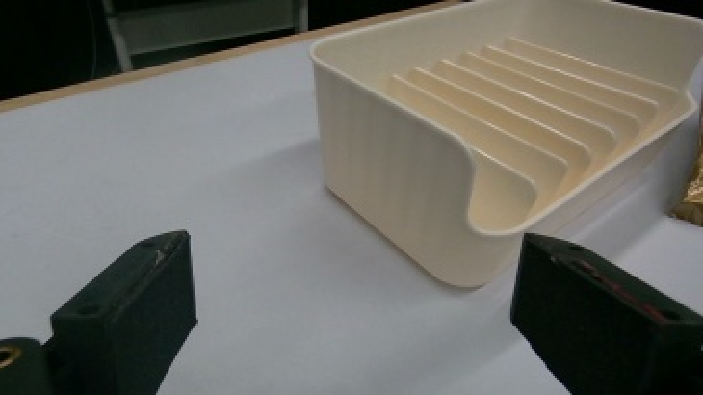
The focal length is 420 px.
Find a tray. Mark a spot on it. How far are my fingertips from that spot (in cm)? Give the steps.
Where the fingertips would meet: pixel (352, 255), depth ~ 11.2 cm
Tray: pixel (445, 162), depth ~ 17.2 cm
Ahead = object depth - fingertip depth = 17.2 - 11.2 = 6.0 cm
Right of the fingertips ~ 4.5 cm
Down from the fingertips ~ -3.5 cm
Straight-line distance = sqrt(ahead**2 + right**2 + down**2) = sqrt(6.0**2 + 4.5**2 + (-3.5)**2) = 8.3 cm
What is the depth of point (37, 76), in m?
1.45
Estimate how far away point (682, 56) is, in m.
0.26
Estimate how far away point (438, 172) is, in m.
0.18
